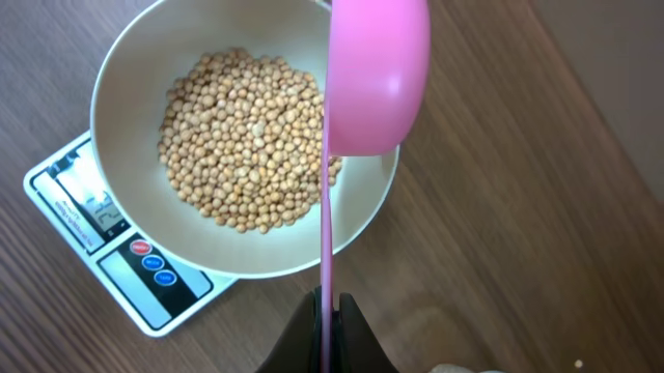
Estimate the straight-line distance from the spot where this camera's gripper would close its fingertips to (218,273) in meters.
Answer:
0.100

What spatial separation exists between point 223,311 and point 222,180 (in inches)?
4.61

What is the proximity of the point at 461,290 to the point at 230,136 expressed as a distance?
257mm

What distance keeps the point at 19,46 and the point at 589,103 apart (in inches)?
21.43

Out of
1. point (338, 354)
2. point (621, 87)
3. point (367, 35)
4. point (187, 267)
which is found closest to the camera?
point (338, 354)

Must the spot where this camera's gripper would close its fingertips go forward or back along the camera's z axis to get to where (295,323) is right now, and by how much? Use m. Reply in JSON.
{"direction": "back", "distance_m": 0.022}

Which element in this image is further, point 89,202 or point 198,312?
point 198,312

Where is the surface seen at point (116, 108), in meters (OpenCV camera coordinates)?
(-0.116, -0.043, 0.183)

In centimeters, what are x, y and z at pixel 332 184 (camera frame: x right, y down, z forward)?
(0.3, -0.1, 25.2)

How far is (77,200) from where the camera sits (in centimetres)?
23.9

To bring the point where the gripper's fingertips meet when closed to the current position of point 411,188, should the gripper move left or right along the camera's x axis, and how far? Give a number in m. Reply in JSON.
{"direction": "right", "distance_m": 0.079}

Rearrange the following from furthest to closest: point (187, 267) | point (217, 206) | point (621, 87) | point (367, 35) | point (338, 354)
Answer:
point (621, 87)
point (187, 267)
point (217, 206)
point (367, 35)
point (338, 354)

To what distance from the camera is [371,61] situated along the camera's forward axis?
9.9 cm

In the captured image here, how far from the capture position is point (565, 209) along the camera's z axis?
0.360m

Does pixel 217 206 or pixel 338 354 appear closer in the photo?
pixel 338 354

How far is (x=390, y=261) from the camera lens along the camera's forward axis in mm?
310

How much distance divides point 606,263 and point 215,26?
0.452m

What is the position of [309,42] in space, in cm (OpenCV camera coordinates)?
(-1.2, -9.5, 22.3)

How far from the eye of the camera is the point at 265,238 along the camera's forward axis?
233mm

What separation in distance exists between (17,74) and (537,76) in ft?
1.562

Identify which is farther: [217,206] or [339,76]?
[217,206]

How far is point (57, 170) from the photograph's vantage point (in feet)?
0.777

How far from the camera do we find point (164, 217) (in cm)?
19.8

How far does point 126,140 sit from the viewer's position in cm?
19.3

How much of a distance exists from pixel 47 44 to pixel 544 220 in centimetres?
47.7

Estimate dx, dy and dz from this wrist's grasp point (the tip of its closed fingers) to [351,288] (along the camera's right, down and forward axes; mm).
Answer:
(20, 57, 205)

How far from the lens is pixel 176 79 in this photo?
0.226 m
